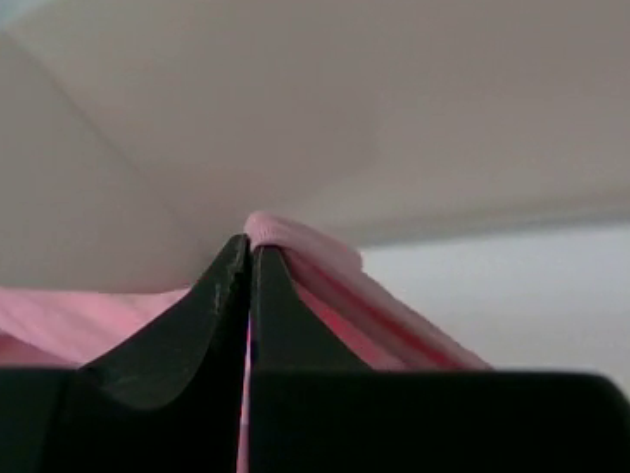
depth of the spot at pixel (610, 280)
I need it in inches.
31.4

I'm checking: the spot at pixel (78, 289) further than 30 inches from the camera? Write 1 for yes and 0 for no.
1

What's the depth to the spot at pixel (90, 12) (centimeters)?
85.5

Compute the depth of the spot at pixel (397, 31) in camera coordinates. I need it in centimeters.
74.2

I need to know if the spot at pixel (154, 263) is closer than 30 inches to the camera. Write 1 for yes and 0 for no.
0

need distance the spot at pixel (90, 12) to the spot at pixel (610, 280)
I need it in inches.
28.4

